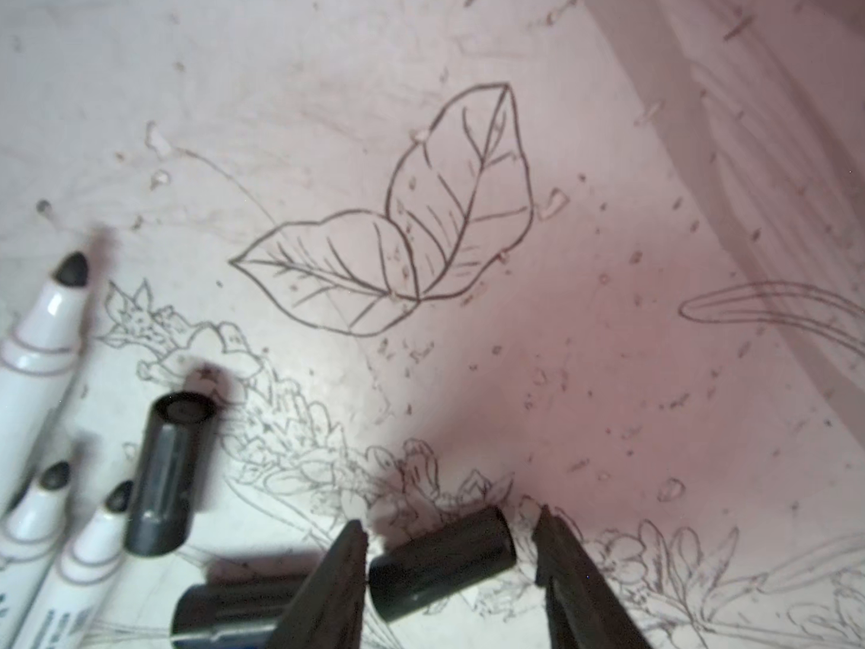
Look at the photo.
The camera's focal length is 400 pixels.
Input: Report the depth value at the black cap. Use mm. No need to be exact. Digits only.
Output: 95
Input: how much to move the arm left or right and up or down so it lines up with the black cap
Use mm. No need to be exact. Digits only. Positive means right and up.
Output: (-1, -5)
